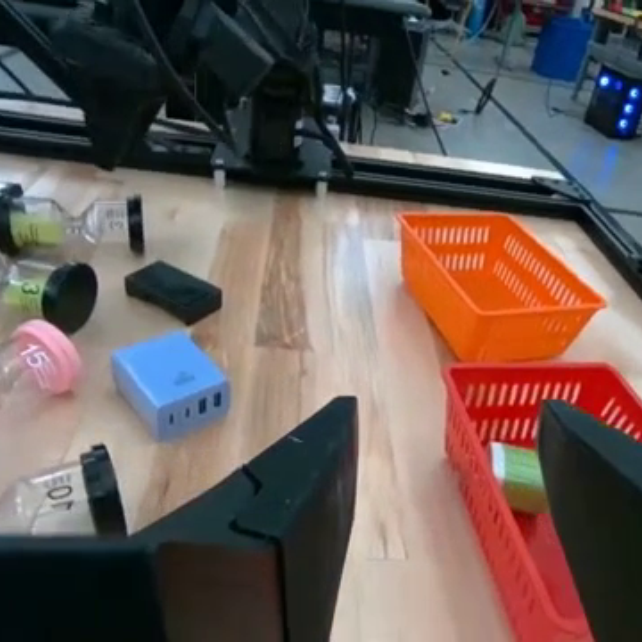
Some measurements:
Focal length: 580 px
A person stands in front of the camera, facing it. Which of their hands, right or left, is nearer to the orange basket located at (502,282)?
1. right
2. left
2. left
From the camera's view, is it false that the blue block located at (173,378) is to the left of the gripper?
1. no
2. yes
1. no
If the camera pans left, does the orange basket located at (502,282) leave the frame earlier or later than whatever is at the centre right now?
1. later
2. earlier
2. earlier
